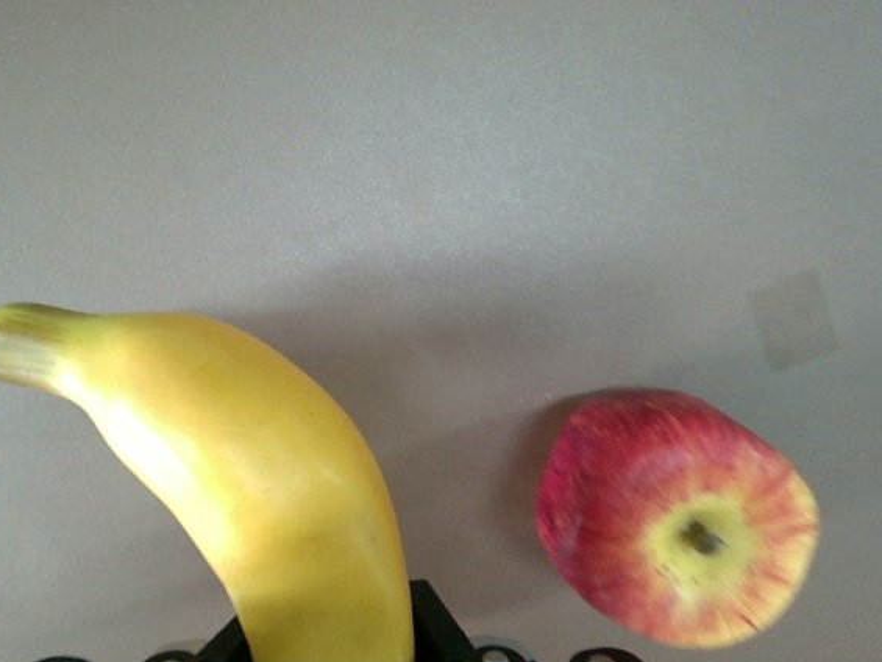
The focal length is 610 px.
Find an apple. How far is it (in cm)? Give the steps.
Position in the image: (679, 522)
Edges: (614, 619), (730, 417)
Span in pixels = sqrt((730 - 614)^2 + (619 - 417)^2) = 233 px
Physical span: about 6.2 cm
Distance from the camera = focal length * physical span / span in pixels = 610 * 6.2 / 233 = 16.2 cm
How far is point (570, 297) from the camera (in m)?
0.201
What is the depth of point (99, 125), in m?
0.193
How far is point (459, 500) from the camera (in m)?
0.214
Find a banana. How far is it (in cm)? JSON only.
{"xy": [259, 464], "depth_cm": 10.6}
